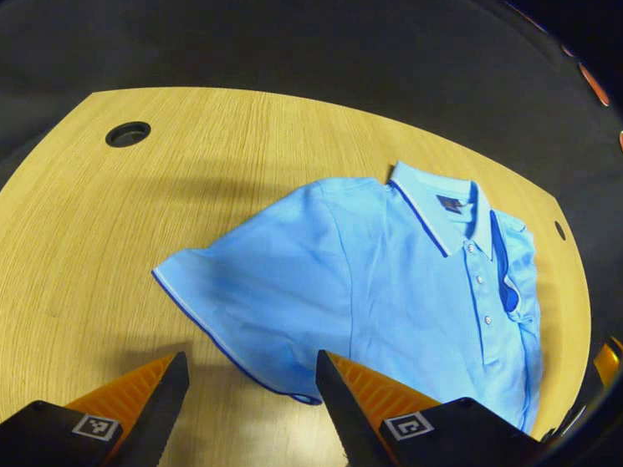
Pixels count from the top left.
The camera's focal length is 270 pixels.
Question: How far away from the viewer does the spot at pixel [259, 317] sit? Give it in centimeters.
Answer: Somewhere near 16.7 centimetres.

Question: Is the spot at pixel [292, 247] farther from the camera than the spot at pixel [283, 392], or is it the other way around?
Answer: That would be the spot at pixel [292, 247].

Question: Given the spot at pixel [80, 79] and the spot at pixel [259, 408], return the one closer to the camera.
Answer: Looks like the spot at pixel [259, 408].

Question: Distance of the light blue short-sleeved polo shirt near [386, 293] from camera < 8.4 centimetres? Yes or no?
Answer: no

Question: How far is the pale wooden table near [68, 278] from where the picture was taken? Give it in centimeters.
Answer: Roughly 13.5 centimetres from the viewpoint.

